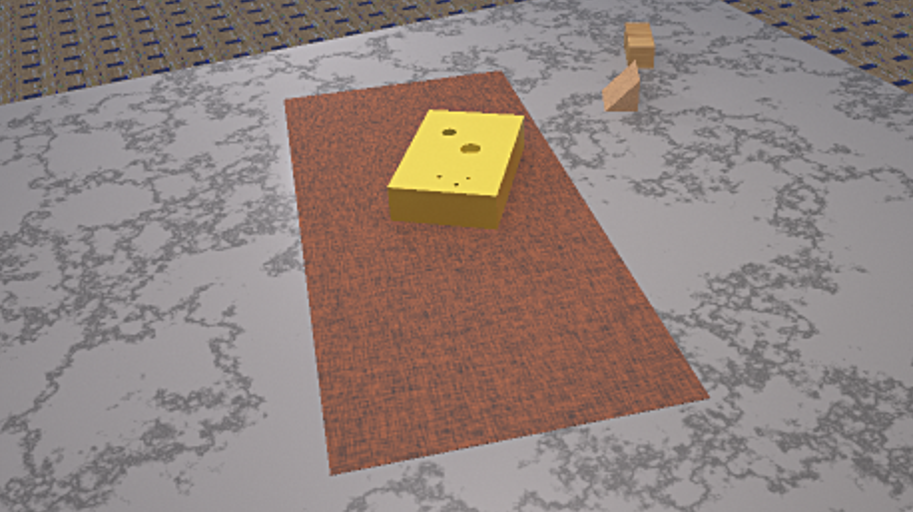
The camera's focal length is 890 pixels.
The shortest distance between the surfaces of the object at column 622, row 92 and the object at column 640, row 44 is 0.066 meters.
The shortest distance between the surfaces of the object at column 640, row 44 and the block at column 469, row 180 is 0.259 meters.
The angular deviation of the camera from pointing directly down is 54 deg.
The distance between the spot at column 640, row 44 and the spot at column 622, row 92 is 0.130 meters.
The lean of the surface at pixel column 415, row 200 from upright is 1 deg.
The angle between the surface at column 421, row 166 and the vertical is 90 deg.
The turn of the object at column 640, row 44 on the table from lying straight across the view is 85 deg.
